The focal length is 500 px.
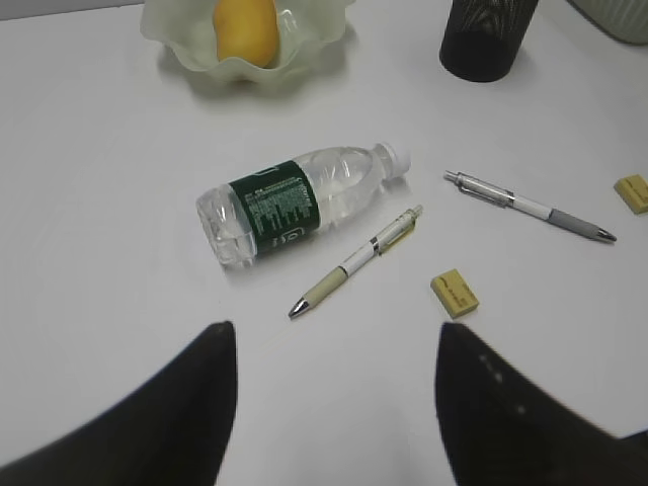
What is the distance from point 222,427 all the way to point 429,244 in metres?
0.322

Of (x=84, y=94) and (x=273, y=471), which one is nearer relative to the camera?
(x=273, y=471)

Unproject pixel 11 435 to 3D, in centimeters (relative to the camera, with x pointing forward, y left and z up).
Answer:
(31.8, 19.8, -13.5)

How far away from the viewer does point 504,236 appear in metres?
0.415

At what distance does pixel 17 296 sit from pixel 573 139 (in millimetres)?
498

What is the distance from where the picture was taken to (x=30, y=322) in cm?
36.3

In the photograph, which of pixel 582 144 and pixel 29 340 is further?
pixel 582 144

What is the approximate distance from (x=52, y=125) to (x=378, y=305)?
0.352 m

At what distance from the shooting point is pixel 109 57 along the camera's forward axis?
53.8 centimetres

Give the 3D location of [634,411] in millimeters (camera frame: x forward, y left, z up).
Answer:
(336, -208, -126)

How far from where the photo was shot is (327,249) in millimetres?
404

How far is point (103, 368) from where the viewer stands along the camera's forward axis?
0.344 meters

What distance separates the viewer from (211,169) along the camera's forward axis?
0.450m

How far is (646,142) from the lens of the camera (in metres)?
0.480

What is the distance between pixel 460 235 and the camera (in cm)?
41.5

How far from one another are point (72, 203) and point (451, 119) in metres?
0.355

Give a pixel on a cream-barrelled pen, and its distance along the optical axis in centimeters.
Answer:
(356,261), 39.0 centimeters

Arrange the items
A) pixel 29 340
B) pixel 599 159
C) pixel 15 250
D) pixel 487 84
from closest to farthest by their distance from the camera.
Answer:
pixel 29 340
pixel 15 250
pixel 599 159
pixel 487 84
